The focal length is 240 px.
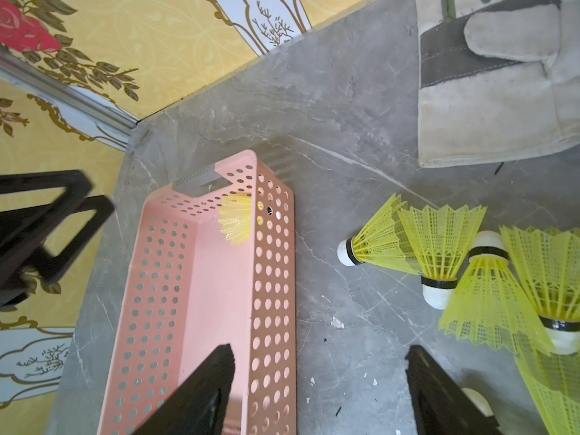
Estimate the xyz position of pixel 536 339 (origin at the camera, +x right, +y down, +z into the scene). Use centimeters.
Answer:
(16.0, 7.4, 14.3)

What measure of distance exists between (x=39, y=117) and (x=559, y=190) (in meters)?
0.881

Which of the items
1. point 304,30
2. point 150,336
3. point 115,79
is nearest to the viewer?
point 150,336

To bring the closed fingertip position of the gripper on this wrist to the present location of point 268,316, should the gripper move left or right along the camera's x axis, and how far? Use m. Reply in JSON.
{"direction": "left", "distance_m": 0.029}

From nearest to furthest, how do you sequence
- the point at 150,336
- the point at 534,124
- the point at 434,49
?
the point at 534,124 < the point at 434,49 < the point at 150,336

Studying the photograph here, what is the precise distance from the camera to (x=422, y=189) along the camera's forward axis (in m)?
0.236

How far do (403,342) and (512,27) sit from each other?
0.303 metres

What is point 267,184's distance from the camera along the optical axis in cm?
27.4

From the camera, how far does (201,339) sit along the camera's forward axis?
350 mm

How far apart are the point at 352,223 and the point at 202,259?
0.806ft

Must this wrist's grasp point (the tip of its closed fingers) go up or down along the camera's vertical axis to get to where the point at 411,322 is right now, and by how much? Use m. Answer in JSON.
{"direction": "down", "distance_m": 0.037}

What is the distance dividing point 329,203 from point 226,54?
0.390 meters

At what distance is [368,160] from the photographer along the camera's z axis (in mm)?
279

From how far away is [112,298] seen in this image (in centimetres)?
51.4

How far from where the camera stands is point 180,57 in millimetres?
520

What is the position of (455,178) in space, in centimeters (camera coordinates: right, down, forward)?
(15.9, -3.5, 22.2)

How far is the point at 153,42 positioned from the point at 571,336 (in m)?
0.677

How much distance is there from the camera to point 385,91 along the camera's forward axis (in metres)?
0.292

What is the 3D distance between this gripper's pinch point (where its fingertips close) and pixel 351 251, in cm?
14.9

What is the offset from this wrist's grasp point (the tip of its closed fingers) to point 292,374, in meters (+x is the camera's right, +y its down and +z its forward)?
(-0.007, 0.098, 0.155)

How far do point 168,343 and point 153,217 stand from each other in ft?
0.538

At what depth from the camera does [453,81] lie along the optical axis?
0.798 ft

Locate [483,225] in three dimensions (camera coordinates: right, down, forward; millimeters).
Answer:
(170, 7, 200)

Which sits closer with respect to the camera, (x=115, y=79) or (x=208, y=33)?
(x=208, y=33)

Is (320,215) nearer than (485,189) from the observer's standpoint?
No

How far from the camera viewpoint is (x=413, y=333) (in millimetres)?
208

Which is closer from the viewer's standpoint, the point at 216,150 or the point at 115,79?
the point at 216,150
